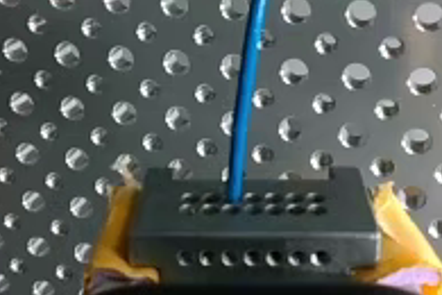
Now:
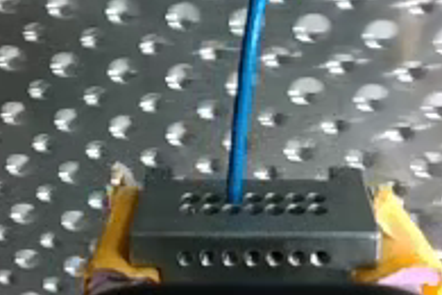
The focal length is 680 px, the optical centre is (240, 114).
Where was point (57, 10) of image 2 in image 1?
out of view
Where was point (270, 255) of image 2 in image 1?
moved
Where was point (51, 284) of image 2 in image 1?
out of view
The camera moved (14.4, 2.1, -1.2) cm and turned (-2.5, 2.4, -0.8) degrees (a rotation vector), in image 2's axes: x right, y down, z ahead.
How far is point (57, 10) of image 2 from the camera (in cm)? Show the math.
Same point in image 1: out of view, so can't triangulate
Estimated depth ~ 21.8 cm
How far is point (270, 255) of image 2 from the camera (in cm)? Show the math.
Same point in image 1: it moved, so can't triangulate
Estimated depth ~ 11.0 cm
